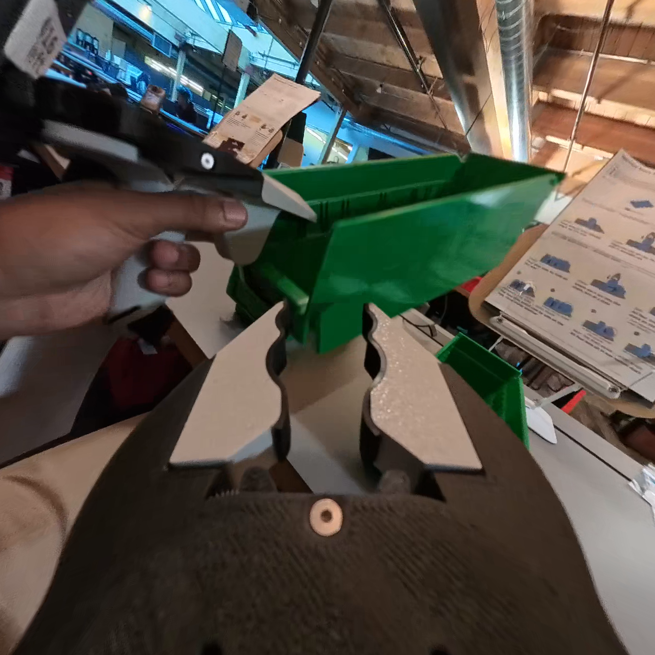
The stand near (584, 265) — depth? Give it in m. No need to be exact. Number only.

0.50

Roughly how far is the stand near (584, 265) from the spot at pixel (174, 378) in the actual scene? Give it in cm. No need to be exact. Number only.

114

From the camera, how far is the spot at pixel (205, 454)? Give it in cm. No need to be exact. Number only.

6

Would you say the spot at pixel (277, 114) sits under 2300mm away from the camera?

yes

